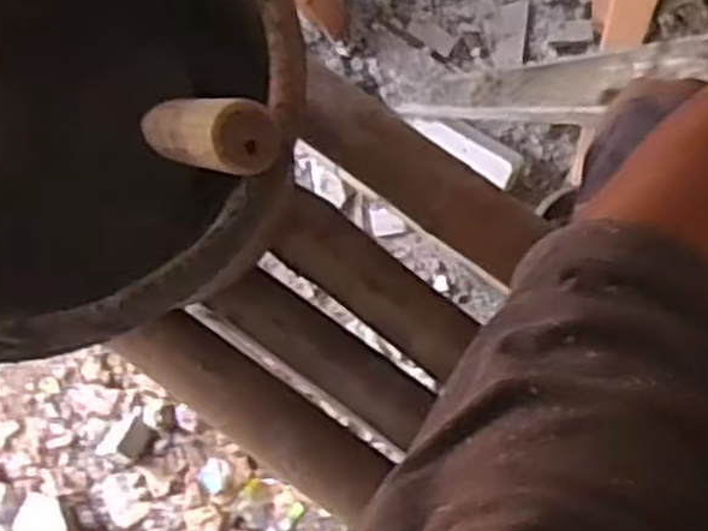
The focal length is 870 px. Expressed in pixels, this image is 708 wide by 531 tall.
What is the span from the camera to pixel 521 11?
2.287 meters

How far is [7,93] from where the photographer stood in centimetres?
60.0

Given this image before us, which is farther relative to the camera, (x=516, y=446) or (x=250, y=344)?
(x=250, y=344)

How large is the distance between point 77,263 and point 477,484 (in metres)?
0.476

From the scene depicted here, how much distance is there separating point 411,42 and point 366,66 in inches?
5.42

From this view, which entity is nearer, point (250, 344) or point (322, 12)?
point (250, 344)

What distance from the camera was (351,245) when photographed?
2.001 feet

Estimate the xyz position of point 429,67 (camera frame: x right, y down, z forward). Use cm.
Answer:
(20.7, -52.2, 231.3)

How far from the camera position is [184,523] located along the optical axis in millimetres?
2438

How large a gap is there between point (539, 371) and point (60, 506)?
2438mm

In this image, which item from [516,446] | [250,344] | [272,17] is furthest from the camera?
[250,344]

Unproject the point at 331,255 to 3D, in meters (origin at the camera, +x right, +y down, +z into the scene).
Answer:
(-0.014, -0.007, 0.610)

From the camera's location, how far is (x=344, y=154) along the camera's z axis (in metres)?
0.638

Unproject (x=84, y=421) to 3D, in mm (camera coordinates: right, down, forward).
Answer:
(-716, 424, 2464)

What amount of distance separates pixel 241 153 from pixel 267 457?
287mm

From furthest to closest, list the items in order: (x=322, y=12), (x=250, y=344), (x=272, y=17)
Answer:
(x=322, y=12) → (x=250, y=344) → (x=272, y=17)

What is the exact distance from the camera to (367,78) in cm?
234.2

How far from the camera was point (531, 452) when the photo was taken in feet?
0.708

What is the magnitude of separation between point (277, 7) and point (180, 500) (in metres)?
2.184

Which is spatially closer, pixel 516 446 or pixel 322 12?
pixel 516 446

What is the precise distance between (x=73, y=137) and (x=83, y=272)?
92 millimetres

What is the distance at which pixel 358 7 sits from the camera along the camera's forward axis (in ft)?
7.750

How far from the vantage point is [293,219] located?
1.983ft
